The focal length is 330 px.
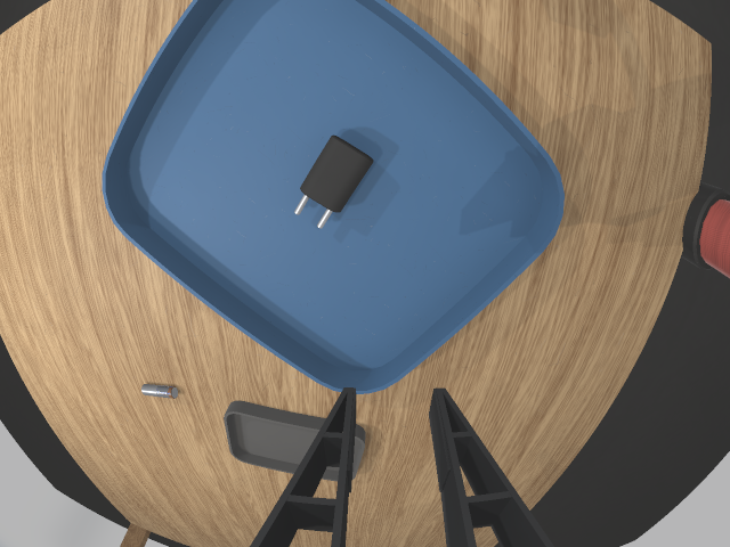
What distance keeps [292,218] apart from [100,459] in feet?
2.279

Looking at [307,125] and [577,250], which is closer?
[307,125]

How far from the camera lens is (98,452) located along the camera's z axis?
45.1 centimetres

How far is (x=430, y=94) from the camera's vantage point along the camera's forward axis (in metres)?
0.202

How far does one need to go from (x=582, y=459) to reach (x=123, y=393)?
85.92 inches

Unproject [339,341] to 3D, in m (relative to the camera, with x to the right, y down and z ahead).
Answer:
(-0.022, 0.059, 0.287)

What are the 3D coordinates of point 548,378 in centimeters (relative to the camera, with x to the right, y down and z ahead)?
(19.3, 11.1, 30.4)

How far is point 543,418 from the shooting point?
0.330 metres

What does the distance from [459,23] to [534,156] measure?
0.109m

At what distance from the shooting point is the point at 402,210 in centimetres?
23.7

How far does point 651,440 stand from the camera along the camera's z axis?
4.745 feet

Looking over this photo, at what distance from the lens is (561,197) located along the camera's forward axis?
0.199 m

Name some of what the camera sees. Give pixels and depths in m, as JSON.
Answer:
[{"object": "battery", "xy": [160, 391], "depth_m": 0.322}, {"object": "plug", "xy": [334, 177], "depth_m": 0.210}, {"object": "tray", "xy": [252, 153], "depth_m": 0.223}]

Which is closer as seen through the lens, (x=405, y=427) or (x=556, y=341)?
(x=556, y=341)

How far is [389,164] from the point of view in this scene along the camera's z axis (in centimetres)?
22.4

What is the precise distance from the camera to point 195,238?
252mm

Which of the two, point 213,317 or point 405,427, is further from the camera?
point 405,427

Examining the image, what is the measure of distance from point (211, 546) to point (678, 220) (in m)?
1.127
